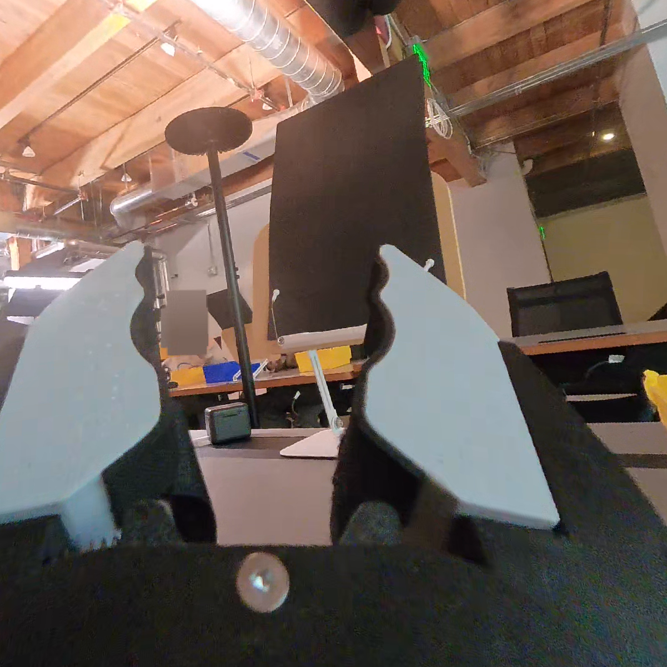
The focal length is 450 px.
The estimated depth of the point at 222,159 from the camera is 3.82 meters.
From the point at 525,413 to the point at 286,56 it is 3.08 meters.
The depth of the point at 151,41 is 3.12 meters.
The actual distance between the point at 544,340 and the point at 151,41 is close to 3.48 meters.
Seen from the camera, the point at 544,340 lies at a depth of 1.86 meters.
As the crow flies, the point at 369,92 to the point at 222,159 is 3.50 meters.
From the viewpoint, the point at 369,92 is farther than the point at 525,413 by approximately 0.64 meters.
